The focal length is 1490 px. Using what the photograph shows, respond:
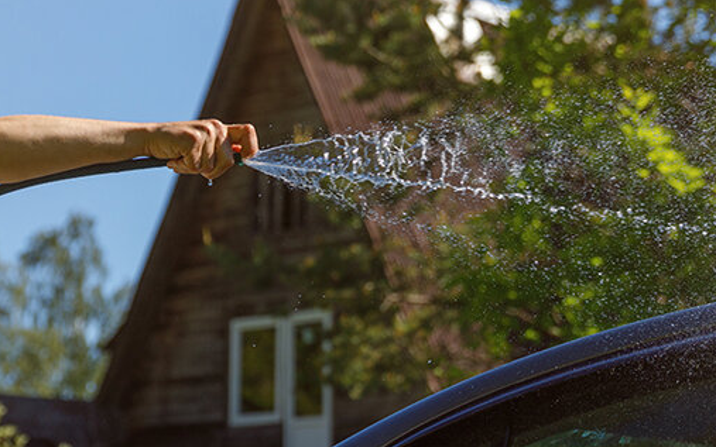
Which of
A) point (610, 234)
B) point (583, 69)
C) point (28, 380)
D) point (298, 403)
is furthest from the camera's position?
point (28, 380)

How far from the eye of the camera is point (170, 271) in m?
21.8

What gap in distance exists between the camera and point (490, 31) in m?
10.5

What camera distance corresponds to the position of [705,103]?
16.2 feet

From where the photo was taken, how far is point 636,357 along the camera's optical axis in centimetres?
260

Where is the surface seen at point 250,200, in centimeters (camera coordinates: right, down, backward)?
(-148, -31, -2068)

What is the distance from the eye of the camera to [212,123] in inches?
111

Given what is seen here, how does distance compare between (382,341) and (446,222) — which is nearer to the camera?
(446,222)

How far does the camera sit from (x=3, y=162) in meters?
2.54

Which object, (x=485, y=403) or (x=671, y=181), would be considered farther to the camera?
(x=671, y=181)

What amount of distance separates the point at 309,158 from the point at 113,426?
60.5 ft

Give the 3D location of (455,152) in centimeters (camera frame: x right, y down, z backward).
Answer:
(33, -23, -502)

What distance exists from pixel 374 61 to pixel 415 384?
3692mm

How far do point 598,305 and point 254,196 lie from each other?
1630cm

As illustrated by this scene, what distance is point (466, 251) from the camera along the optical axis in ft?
17.0

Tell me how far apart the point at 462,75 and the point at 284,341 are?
6.42 meters

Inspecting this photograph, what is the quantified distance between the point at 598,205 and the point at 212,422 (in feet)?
55.8

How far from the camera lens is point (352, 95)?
51.6 ft

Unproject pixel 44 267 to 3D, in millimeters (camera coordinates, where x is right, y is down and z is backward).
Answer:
(-11541, 1618, -54989)

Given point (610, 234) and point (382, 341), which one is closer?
point (610, 234)

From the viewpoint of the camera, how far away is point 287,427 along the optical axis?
65.9 ft

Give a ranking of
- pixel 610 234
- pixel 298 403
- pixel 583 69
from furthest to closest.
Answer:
pixel 298 403, pixel 583 69, pixel 610 234

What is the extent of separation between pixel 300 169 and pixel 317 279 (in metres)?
11.5
